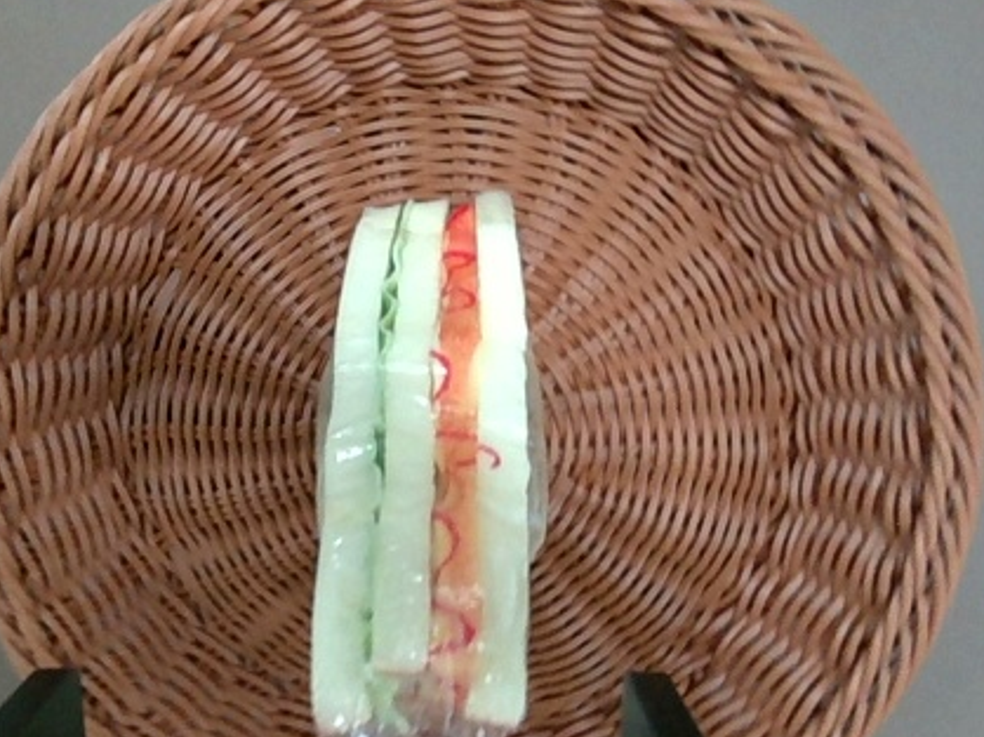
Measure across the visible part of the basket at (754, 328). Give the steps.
Real size ≈ 29.2 cm
Opposite edges: (7, 650), (913, 163)
Size in pixels = √((913 − 7)² + (650 − 163)²) = 1029 px
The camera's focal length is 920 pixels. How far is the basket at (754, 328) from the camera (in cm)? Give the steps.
Depth = focal length × real size / size in pixels = 920 × 29.2 / 1029 = 26.1 cm
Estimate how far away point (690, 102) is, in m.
0.258
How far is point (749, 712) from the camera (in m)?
0.281
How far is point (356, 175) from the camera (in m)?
0.287
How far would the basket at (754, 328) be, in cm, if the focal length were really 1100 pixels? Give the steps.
Depth = focal length × real size / size in pixels = 1100 × 29.2 / 1029 = 31.2 cm
